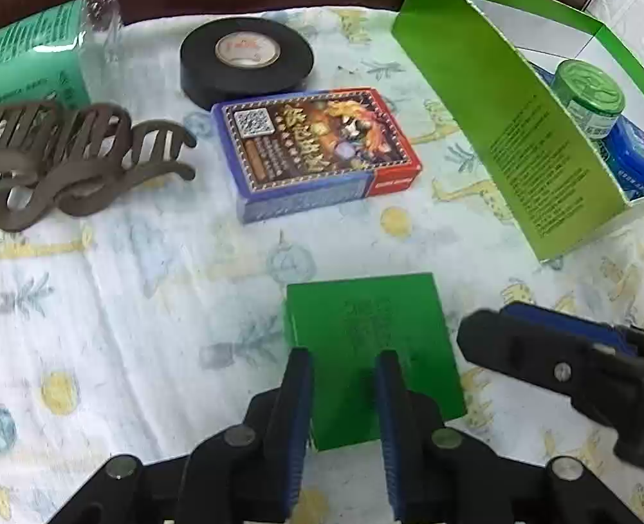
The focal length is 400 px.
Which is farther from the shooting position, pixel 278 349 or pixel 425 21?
pixel 425 21

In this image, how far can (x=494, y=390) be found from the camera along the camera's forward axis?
0.158m

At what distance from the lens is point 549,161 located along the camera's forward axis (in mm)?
175

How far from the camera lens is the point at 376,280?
5.61 inches

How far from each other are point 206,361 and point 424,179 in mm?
141

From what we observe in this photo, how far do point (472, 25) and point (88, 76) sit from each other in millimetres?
203

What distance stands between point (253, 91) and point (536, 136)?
0.146 metres

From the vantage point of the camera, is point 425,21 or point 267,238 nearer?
point 267,238

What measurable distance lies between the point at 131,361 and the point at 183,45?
16.0cm

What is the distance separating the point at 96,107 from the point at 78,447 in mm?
127

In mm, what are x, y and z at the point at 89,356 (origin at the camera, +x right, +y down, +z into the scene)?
(-88, 35, 127)

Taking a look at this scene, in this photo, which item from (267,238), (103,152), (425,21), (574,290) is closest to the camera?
(103,152)

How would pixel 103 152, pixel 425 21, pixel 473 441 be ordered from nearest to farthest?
1. pixel 473 441
2. pixel 103 152
3. pixel 425 21

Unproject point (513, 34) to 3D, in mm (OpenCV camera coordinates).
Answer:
(174, -214, 293)

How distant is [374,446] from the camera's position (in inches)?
5.40

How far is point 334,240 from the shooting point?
0.565ft

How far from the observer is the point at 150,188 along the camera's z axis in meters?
0.161

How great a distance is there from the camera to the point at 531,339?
0.103 m

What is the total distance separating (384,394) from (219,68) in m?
0.169

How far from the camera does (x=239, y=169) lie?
15.6 centimetres

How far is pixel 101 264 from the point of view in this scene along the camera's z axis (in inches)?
5.60

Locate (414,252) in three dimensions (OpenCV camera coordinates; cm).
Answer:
(4.3, -0.5, 18.0)

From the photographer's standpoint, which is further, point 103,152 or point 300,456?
point 103,152
